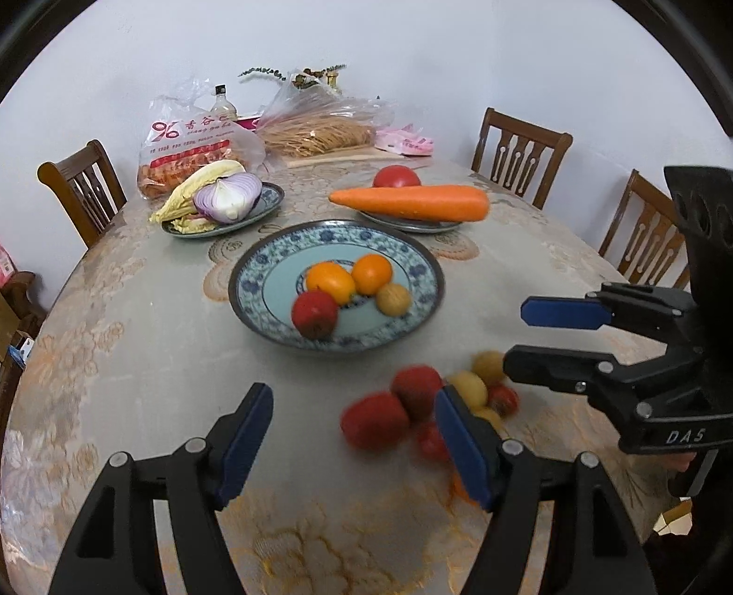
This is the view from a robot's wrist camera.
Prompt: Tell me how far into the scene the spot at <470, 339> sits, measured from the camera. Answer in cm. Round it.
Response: Approximately 21 centimeters.

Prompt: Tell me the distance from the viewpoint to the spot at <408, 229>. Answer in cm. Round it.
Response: Approximately 31 centimeters.

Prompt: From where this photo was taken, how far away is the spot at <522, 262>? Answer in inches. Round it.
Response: Approximately 12 inches.

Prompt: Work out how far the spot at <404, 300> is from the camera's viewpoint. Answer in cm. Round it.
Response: Approximately 20 centimeters.

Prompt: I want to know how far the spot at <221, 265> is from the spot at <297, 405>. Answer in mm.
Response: Approximately 180 millimeters.

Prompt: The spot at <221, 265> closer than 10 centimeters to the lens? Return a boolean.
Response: False

